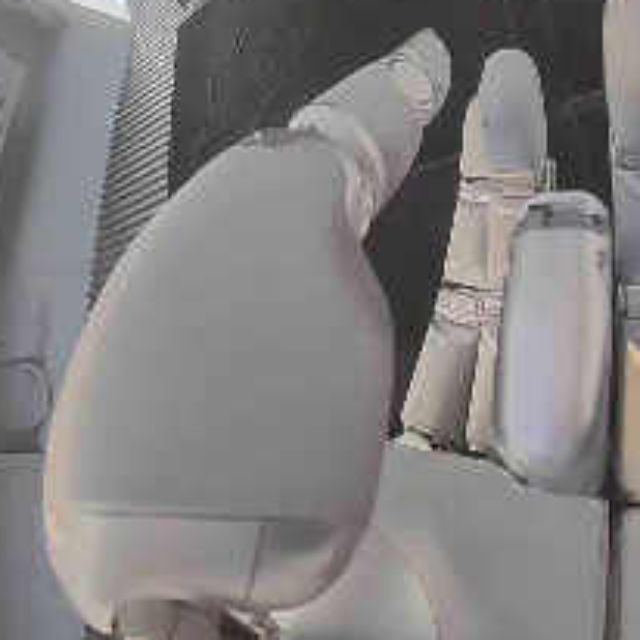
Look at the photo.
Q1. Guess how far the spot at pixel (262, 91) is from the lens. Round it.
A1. By my estimate, the spot at pixel (262, 91) is 1.04 m from the camera.

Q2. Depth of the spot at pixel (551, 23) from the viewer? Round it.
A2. In this image, the depth of the spot at pixel (551, 23) is roughly 0.64 m.

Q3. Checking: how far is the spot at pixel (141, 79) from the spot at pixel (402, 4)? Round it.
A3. Measured point to point, the spot at pixel (141, 79) and the spot at pixel (402, 4) are 1.08 m apart.

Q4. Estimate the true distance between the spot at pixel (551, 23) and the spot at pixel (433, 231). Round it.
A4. The distance separating the spot at pixel (551, 23) and the spot at pixel (433, 231) is roughly 0.41 m.

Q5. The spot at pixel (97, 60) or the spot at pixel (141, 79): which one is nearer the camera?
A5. In the comparison between the spot at pixel (97, 60) and the spot at pixel (141, 79), the closer to the camera is the spot at pixel (141, 79).

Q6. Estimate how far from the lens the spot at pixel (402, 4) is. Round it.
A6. Relative to the camera, the spot at pixel (402, 4) sits at a depth of 0.83 m.

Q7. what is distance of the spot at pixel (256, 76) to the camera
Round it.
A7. The range from the camera to the spot at pixel (256, 76) is 1.06 m.

